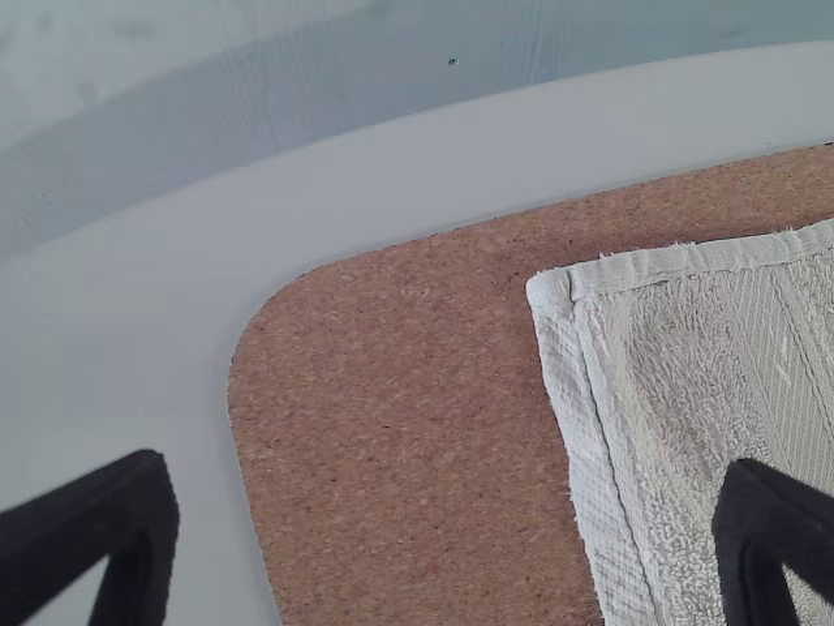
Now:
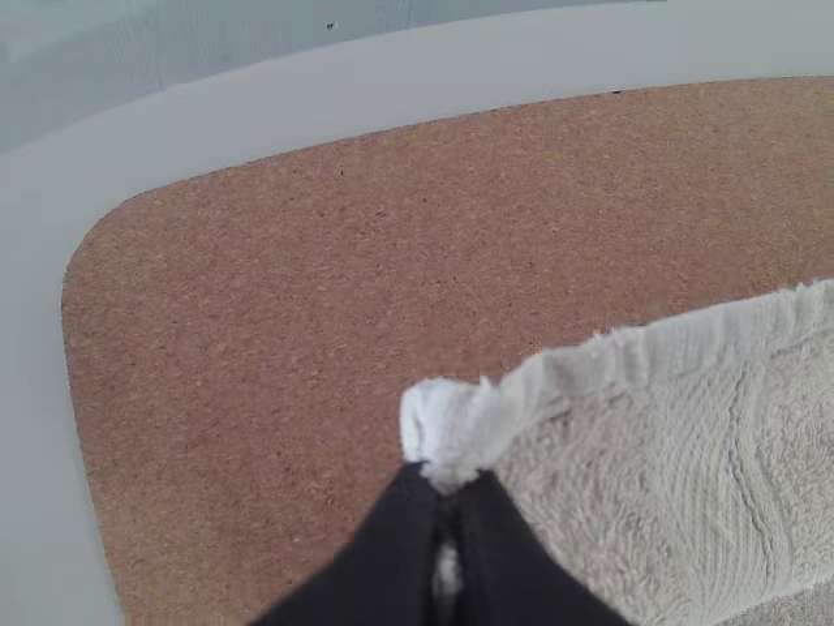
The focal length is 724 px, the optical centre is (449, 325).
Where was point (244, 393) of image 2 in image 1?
[483, 510]
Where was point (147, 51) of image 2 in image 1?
[252, 96]
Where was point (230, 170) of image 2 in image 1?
[434, 239]
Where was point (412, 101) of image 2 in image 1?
[632, 155]
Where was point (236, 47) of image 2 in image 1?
[351, 91]
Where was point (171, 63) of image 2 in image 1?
[279, 109]
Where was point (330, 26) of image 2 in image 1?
[452, 67]
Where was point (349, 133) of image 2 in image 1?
[570, 194]
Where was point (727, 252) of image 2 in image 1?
out of view
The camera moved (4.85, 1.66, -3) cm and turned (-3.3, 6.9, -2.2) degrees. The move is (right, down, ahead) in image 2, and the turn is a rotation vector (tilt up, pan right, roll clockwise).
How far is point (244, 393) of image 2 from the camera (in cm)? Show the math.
Match in image 1: (483, 510)
Lens distortion: too large to triangulate
Estimated depth ~ 21.6 cm
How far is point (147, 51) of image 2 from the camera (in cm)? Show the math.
Match in image 1: (252, 96)
Lens distortion: too large to triangulate
Estimated depth ~ 53.4 cm
